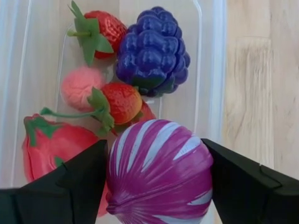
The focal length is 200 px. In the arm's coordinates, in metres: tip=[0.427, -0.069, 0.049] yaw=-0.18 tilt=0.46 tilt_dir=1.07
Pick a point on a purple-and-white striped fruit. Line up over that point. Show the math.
Purple-and-white striped fruit: at (159, 168)
Spot straight below the gripper: (153, 148)
Gap right in the picture ≈ -0.005 m, ignoring height (the point only appears right of the landing spot because of the viewpoint)
Gap up in the picture ≈ -0.004 m
Picture right, in the arm's axes = (cos(yaw), sin(yaw)) = (cos(-0.18), sin(-0.18)) = (0.984, -0.179)
Picture up, in the arm's axes = (-sin(yaw), cos(yaw)) = (0.179, 0.984)
Move = gap right × picture right + gap up × picture up = -0.005 × (0.984, -0.179) + (-0.004) × (0.179, 0.984) = (-0.006, -0.003) m
Goal = tip + move = (0.427, -0.069) + (-0.006, -0.003) = (0.421, -0.072) m
Distance to move = √((-0.006)² + (-0.003)²) = 0.007 m
Lined up before the move (within 0.02 m)? 0.007 < 0.02, so yes
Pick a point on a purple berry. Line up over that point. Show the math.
Purple berry: at (151, 53)
Spot straight below the gripper: (153, 148)
Gap right in the picture ≈ 0.000 m
Gap up in the picture ≈ 0.054 m
Picture right, in the arm's axes = (cos(yaw), sin(yaw)) = (cos(-0.18), sin(-0.18)) = (0.984, -0.179)
Picture up, in the arm's axes = (-sin(yaw), cos(yaw)) = (0.179, 0.984)
Move = gap right × picture right + gap up × picture up = 0.000 × (0.984, -0.179) + 0.054 × (0.179, 0.984) = (0.010, 0.053) m
Goal = tip + move = (0.427, -0.069) + (0.010, 0.053) = (0.437, -0.016) m
Distance to move = √(0.010² + 0.053²) = 0.054 m
Lined up before the move (within 0.02 m)? 0.054 ≥ 0.02, so no
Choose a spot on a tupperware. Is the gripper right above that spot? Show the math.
Tupperware: at (7, 93)
Spot straight below the gripper: (153, 148)
Gap right in the picture ≈ -0.096 m
Gap up in the picture ≈ 0.035 m
Picture right, in the arm's axes = (cos(yaw), sin(yaw)) = (cos(-0.18), sin(-0.18)) = (0.984, -0.179)
Picture up, in the arm's axes = (-sin(yaw), cos(yaw)) = (0.179, 0.984)
Move = gap right × picture right + gap up × picture up = -0.096 × (0.984, -0.179) + 0.035 × (0.179, 0.984) = (-0.088, 0.052) m
Goal = tip + move = (0.427, -0.069) + (-0.088, 0.052) = (0.339, -0.017) m
Distance to move = √((-0.088)² + 0.052²) = 0.102 m
Lined up (within 0.02 m)? 0.102 ≥ 0.02, so no
